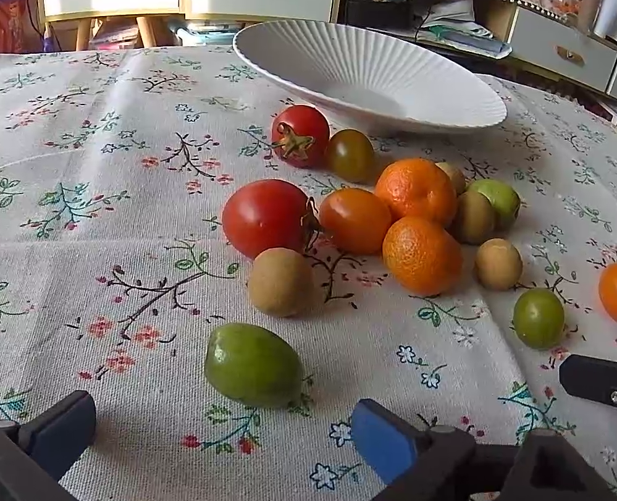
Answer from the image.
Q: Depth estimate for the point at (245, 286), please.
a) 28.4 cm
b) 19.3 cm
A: b
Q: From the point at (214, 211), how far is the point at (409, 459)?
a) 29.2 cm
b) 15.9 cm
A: b
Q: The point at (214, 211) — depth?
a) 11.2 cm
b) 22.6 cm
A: b
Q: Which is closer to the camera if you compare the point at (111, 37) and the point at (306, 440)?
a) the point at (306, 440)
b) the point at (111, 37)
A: a
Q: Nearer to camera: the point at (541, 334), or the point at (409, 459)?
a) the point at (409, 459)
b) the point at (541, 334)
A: a
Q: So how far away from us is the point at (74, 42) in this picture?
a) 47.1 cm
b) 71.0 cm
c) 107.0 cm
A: c
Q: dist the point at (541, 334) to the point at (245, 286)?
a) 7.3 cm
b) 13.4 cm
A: b
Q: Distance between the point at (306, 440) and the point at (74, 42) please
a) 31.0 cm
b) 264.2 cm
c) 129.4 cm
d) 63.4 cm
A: c
